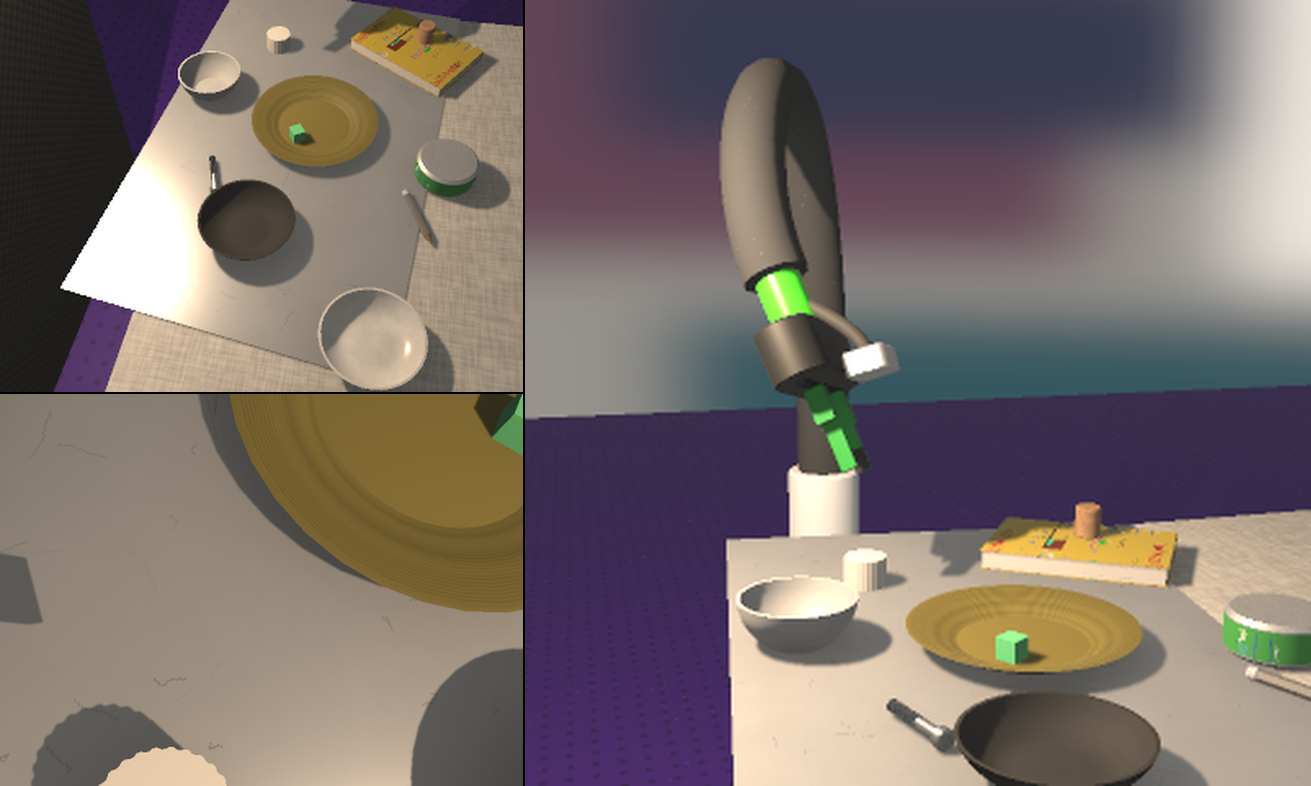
How much depth separates the spot at pixel (x=15, y=782) from the plate located at (x=416, y=424)? Give it in centimetres.
Answer: 6.9 cm.
distance from the spot at pixel (x=426, y=707) to the plate located at (x=416, y=424)? Give it in centimetres.
Answer: 12.4 cm.
From the spot at pixel (x=15, y=782), how far is the spot at pixel (x=177, y=612)? Give it in centimetres.
Answer: 7.3 cm.
In three-dimensional space, how far apart are the spot at pixel (x=100, y=748) and the spot at pixel (x=264, y=564)? Give it in centimetres.
Answer: 8.7 cm.
distance camera the spot at pixel (x=259, y=557)
Give it in centimetres.
Answer: 21.8 cm.
Give me the depth of the spot at pixel (x=264, y=564). Give it in centimetres.
Answer: 21.8 cm.
